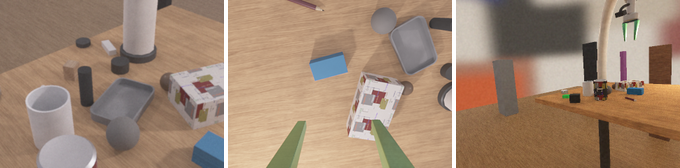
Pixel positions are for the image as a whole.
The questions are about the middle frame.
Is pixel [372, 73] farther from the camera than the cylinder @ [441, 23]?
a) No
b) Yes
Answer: b
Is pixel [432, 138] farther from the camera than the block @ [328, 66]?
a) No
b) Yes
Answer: b
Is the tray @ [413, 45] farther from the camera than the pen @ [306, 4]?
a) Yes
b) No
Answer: a
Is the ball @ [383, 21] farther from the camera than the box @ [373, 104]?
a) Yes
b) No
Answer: b
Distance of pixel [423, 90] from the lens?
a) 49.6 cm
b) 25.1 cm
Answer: a
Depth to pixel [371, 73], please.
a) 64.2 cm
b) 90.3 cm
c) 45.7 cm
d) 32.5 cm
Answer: c
